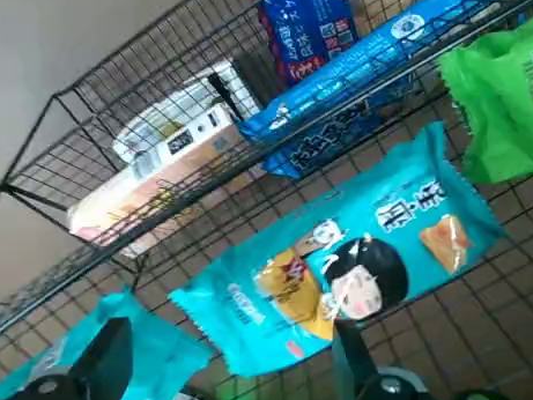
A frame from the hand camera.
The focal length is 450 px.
The true length of the teal chip bag located at <400, 229>, not its pixel size, is 11.4cm.
In camera coordinates, the teal chip bag located at <400, 229> has a depth of 15.8cm.
The physical width of the teal chip bag located at <400, 229> comes out to 4.8cm.
